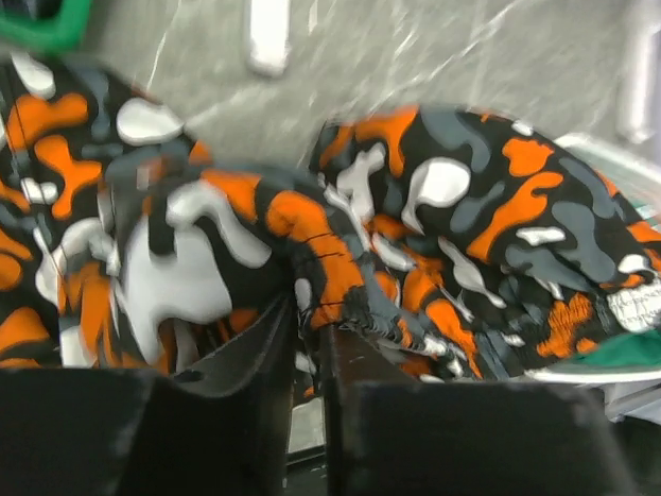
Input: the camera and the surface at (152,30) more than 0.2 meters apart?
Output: yes
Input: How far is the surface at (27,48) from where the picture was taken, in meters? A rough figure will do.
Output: The surface at (27,48) sits about 0.26 meters away.
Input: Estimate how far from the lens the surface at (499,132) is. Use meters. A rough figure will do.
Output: Somewhere near 0.25 meters.
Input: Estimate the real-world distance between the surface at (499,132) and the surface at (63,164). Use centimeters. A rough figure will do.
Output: roughly 28 centimeters
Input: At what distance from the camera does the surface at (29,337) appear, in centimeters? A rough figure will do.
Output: About 25 centimeters.
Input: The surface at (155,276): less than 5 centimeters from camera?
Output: no
